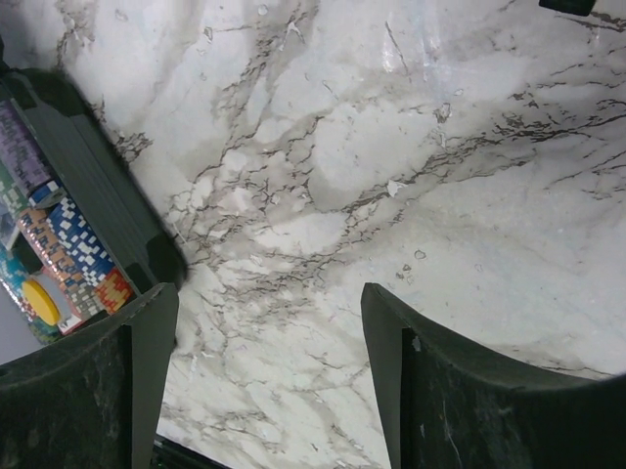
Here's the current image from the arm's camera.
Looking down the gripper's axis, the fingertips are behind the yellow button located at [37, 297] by 13.2 cm.
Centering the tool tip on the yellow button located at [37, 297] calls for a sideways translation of 23.0 cm left.
